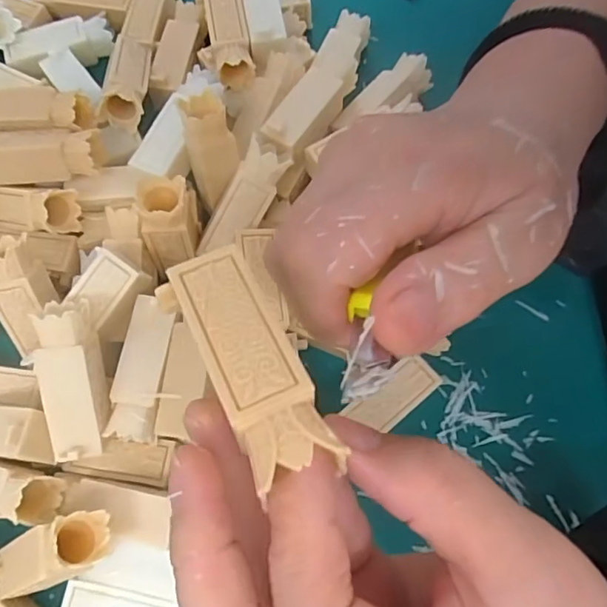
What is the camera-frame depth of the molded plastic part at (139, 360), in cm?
23.1
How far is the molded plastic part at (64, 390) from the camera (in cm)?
21.3
